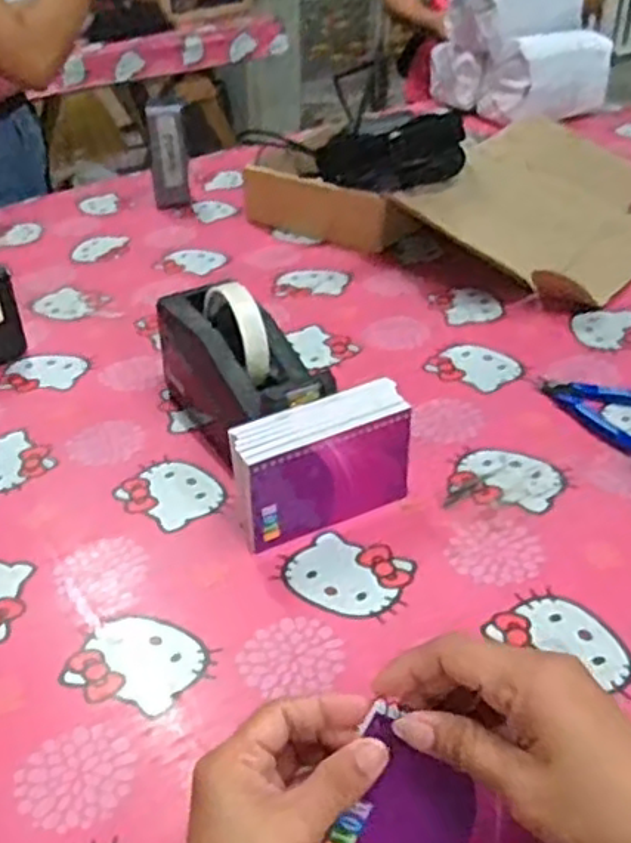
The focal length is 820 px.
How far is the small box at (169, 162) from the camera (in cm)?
110.7
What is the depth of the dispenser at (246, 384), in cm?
67.8
